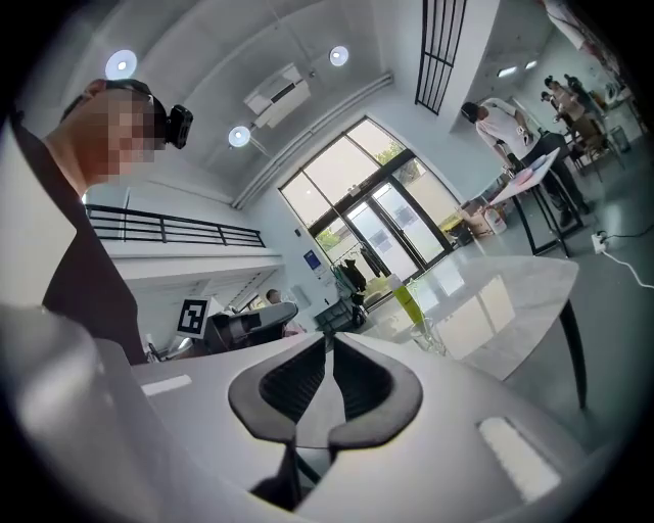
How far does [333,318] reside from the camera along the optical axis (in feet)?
11.37

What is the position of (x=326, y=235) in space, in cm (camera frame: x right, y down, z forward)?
(-8.6, -55.5, 394.1)

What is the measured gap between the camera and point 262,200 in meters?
4.21

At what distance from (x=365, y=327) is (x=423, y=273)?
1836mm

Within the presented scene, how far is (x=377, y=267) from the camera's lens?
3097 millimetres

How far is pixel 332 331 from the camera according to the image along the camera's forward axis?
135.61 inches

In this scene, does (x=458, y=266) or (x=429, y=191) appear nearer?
(x=458, y=266)

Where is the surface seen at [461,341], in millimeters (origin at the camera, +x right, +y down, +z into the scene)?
(361, 233, 314)

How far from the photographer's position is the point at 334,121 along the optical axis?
3.49 meters

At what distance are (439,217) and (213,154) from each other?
6.02m

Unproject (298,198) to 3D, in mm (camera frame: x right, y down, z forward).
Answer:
(-876, -1653, 4168)

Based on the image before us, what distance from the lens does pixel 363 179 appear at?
365.3cm

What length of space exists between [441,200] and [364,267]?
98.47 inches

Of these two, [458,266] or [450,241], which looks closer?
[458,266]

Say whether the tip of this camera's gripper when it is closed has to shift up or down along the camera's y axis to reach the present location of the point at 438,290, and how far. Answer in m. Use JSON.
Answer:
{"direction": "down", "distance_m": 0.120}

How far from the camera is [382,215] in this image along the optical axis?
3528mm

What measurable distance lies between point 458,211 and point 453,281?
3277 mm

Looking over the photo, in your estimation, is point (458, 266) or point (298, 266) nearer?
point (458, 266)

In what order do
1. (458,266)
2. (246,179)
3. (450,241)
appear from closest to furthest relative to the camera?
(458,266), (450,241), (246,179)

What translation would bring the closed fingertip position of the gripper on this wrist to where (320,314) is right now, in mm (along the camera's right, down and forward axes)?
(-218, 1311, 3428)

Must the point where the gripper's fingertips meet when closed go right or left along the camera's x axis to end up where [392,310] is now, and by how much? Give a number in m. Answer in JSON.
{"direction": "right", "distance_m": 1.210}

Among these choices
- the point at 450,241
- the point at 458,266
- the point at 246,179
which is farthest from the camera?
the point at 246,179

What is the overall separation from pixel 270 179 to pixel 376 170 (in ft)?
9.54

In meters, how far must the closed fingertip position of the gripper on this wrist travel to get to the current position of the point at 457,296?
0.68

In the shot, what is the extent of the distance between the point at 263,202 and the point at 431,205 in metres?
4.51

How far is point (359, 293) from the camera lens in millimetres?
3326

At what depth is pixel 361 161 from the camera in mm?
3661
